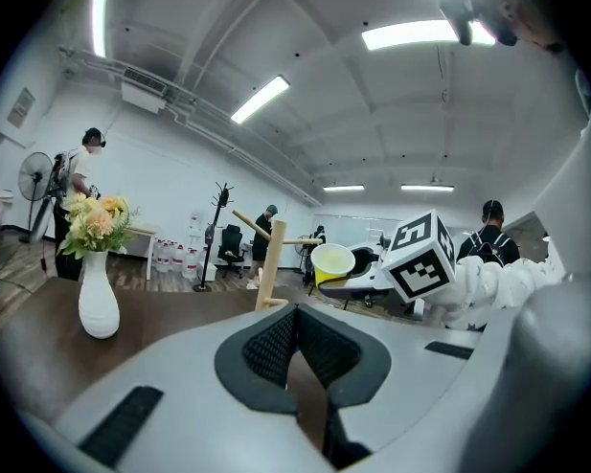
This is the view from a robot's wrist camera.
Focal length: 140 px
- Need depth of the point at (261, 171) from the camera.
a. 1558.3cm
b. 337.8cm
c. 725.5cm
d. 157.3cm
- b. 337.8cm
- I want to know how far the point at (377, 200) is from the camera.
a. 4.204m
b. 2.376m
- a. 4.204m
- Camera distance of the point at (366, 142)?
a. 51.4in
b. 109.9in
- b. 109.9in
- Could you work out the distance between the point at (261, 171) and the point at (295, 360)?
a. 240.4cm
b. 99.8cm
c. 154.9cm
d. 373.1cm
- d. 373.1cm
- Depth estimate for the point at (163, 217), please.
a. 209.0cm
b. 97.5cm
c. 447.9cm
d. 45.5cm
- a. 209.0cm
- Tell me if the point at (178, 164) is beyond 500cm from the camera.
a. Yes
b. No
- b. No
